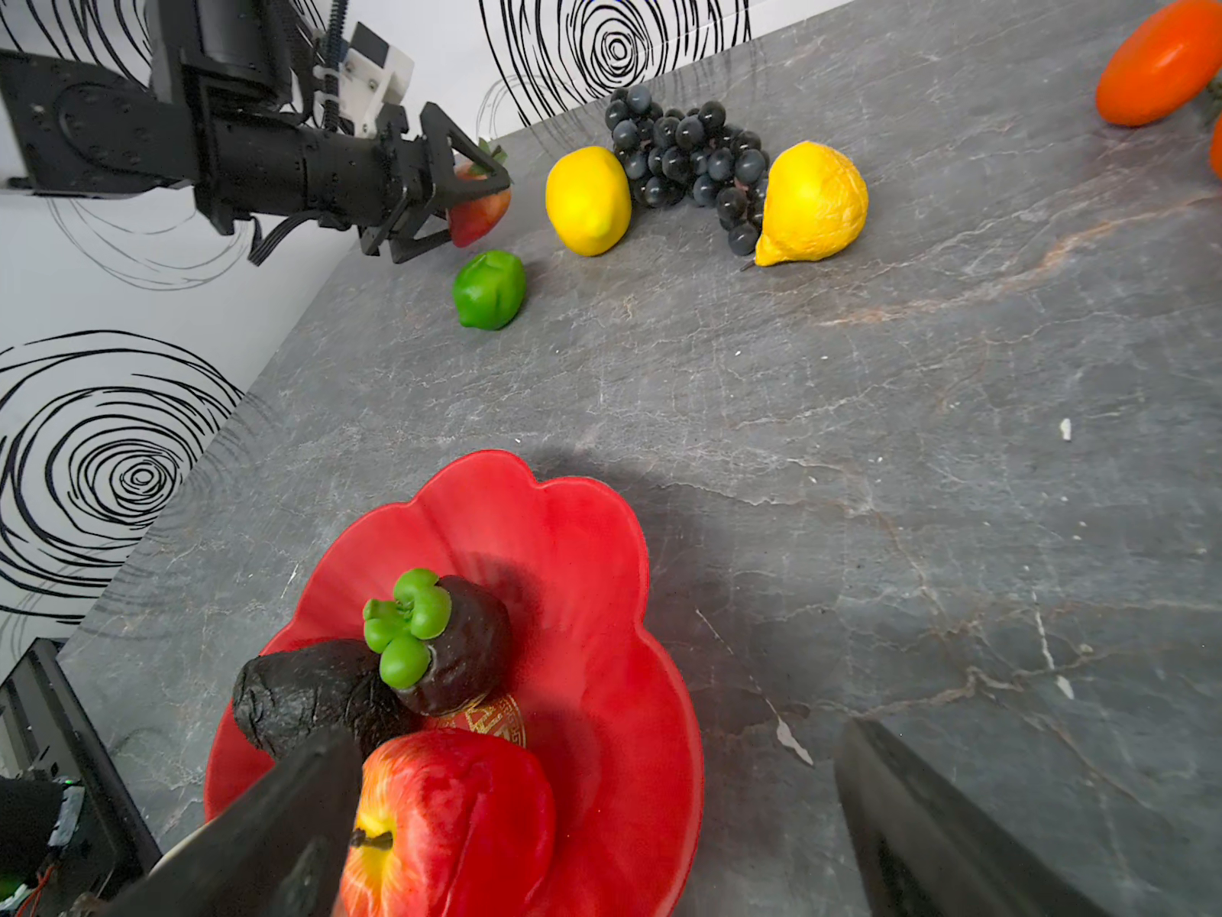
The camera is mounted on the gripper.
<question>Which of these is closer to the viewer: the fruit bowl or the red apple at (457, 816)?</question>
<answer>The red apple.</answer>
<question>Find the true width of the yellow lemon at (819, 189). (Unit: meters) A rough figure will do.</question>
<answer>0.05m.</answer>
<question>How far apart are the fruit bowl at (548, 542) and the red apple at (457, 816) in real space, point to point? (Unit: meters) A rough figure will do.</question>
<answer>0.11m.</answer>
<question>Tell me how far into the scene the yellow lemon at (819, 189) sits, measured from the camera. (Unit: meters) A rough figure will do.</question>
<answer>0.26m.</answer>
